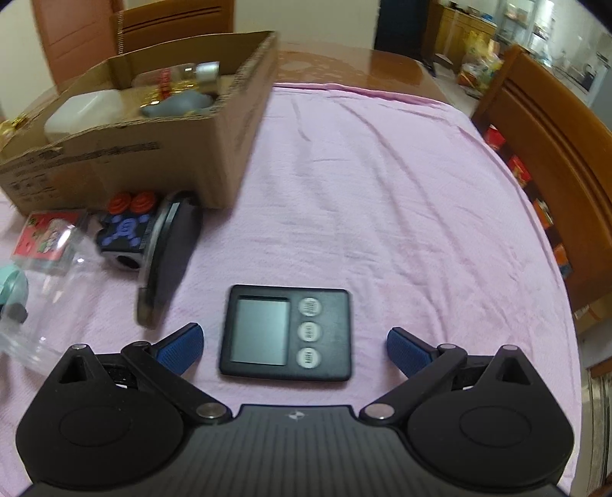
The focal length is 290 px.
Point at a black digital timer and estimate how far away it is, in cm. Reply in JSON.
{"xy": [285, 333], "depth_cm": 14.4}
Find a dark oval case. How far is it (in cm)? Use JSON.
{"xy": [168, 264], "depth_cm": 15.0}
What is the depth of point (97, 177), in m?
0.159
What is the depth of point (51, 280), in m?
0.163
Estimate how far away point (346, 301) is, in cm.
15.4
